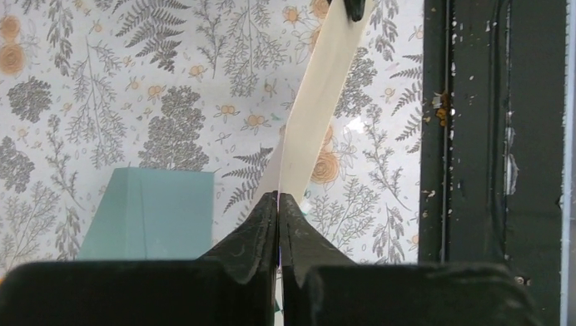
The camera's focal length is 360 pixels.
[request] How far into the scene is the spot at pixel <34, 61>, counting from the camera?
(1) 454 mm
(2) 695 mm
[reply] 1
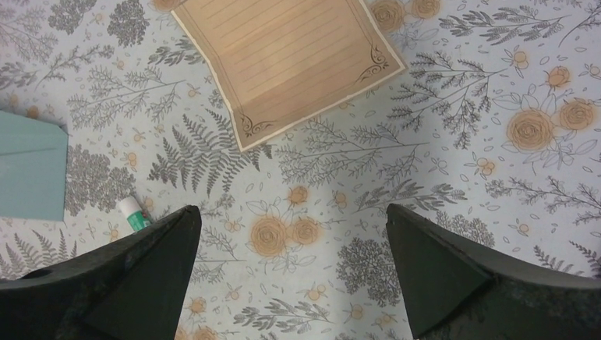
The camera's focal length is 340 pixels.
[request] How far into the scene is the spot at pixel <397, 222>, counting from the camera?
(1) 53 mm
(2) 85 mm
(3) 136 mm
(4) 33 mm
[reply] 3
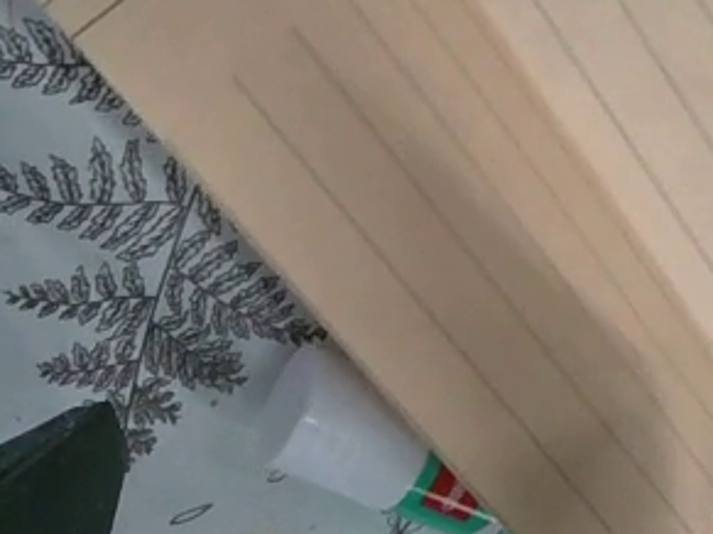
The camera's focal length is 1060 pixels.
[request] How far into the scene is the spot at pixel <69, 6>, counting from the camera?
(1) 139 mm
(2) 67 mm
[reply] 1
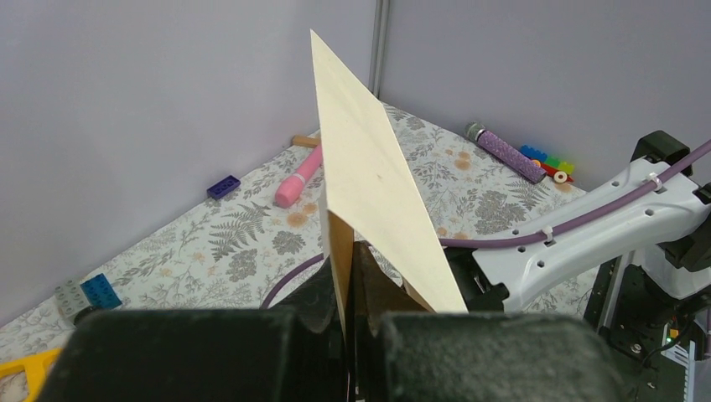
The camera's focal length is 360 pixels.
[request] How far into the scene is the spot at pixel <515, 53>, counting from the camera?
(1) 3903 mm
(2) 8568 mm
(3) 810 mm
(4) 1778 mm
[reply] 3
